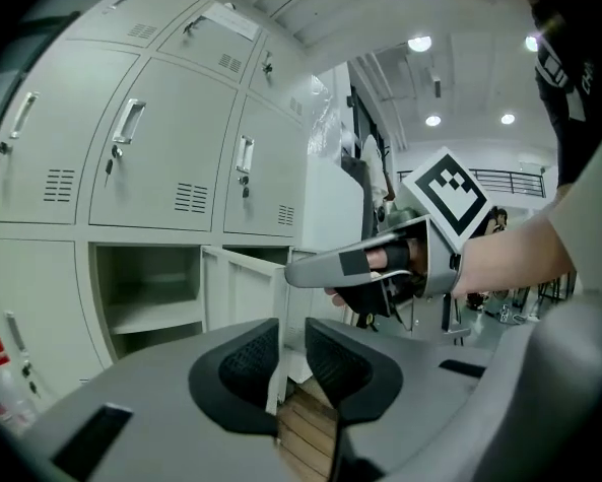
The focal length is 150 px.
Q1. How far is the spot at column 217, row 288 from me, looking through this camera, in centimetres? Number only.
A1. 29.6

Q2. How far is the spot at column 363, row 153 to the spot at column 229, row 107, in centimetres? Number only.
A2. 135.1

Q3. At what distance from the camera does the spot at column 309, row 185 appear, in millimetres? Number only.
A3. 591

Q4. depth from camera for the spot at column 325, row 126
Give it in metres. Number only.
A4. 0.799

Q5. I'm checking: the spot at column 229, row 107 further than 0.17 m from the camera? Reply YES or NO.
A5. YES.

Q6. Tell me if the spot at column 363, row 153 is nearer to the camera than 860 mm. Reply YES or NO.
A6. NO.

